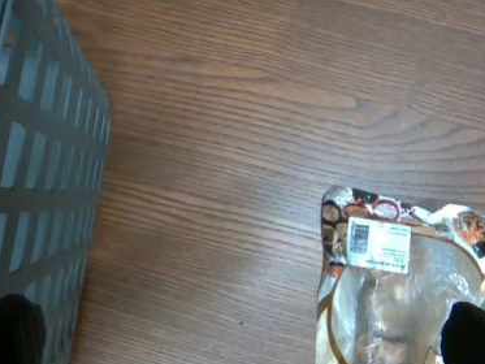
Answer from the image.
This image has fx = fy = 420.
Q: How wide is the white barcode label located at (377, 239) where the fingers would close on it?
A: 47mm.
Q: How far is the white barcode label located at (377, 239) from me, looking through this camera?
A: 340mm.
